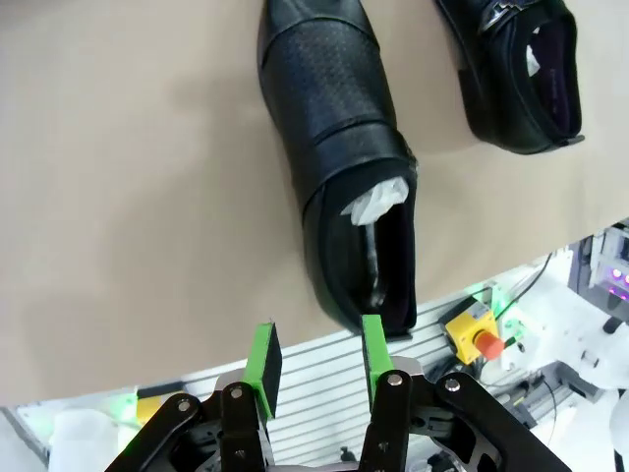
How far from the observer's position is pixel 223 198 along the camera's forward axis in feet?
0.84

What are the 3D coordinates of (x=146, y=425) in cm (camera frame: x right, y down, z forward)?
(-4.9, 5.2, 8.5)

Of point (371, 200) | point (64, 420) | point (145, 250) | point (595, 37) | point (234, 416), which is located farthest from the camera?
point (64, 420)

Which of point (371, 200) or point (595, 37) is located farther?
point (595, 37)

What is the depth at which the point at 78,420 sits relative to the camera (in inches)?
15.48

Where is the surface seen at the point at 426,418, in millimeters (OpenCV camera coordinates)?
(32, 52, 94)

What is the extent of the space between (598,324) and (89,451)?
0.78 m

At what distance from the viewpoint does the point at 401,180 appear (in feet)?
0.62

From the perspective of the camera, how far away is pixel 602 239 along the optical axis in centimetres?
198.5

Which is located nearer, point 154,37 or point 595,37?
point 154,37

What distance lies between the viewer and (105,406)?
0.42 metres

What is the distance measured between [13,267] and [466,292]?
0.60 meters

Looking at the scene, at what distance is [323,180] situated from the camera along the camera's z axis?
0.617ft

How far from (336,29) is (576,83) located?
0.672 ft

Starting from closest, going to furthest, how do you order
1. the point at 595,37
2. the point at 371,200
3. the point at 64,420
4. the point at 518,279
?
1. the point at 371,200
2. the point at 595,37
3. the point at 64,420
4. the point at 518,279

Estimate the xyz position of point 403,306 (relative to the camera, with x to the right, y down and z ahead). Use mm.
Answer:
(59, 44, 237)

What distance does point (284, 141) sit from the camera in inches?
8.49

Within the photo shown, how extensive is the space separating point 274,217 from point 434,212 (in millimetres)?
148

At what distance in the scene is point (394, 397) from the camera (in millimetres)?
93

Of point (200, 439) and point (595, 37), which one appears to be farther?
point (595, 37)

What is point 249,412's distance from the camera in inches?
3.56

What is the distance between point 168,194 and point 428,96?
0.732 ft

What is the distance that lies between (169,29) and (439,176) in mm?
253
